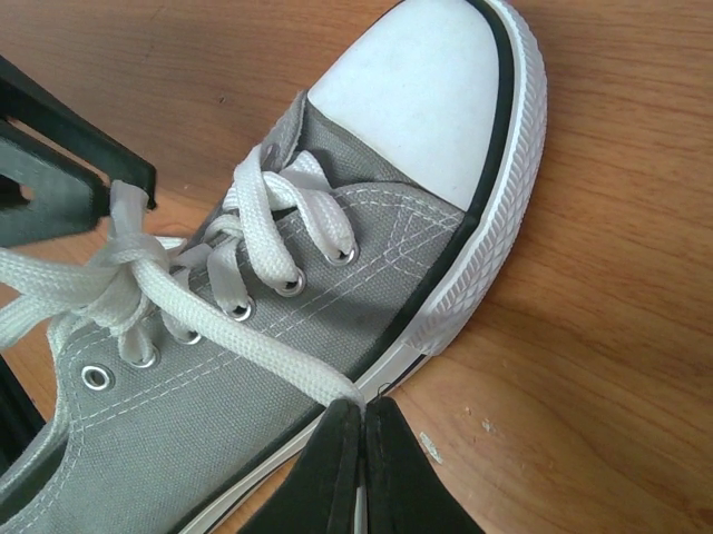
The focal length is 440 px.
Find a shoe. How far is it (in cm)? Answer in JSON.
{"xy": [358, 239], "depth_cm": 11.4}
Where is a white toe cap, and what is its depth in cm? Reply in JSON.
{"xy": [412, 88], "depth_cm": 11.5}
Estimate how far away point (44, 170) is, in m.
0.116
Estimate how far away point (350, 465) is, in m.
0.068
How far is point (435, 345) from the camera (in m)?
0.126
